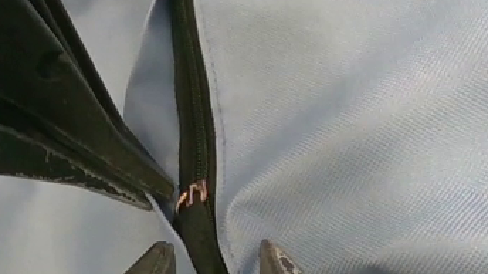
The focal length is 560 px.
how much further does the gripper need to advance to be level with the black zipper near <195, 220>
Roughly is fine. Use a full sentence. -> Ignoring sideways offset, the black zipper near <195, 220> is ahead of the fingertips along the approach axis by 3 centimeters.
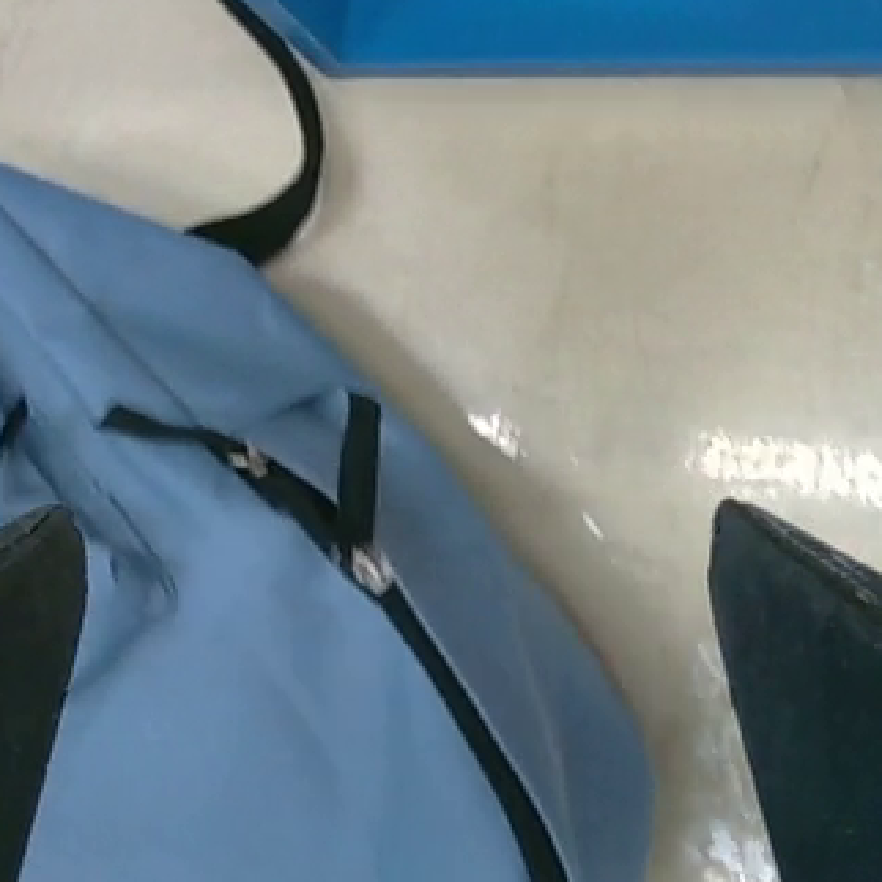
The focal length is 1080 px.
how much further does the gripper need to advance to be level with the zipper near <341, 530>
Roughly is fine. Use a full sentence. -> Ignoring sideways offset, the zipper near <341, 530> is ahead of the fingertips along the approach axis by 7 centimeters.
